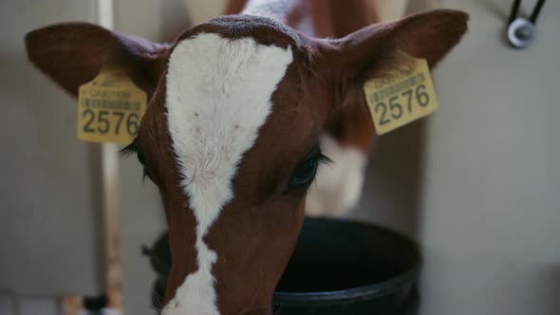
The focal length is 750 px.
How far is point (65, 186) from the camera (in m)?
0.788
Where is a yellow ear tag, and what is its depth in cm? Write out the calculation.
Location: (401, 96)
Edge pixels: (373, 119), (429, 73)
Size in the image = sqrt((429 - 373)**2 + (119 - 73)**2) = 72 px
Real size ~ 5.8 cm
Distance from the camera = focal length * real size / size in the image = 750 * 5.8 / 72 = 60.4 cm
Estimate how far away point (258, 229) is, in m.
0.505
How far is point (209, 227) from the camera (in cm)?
48.8
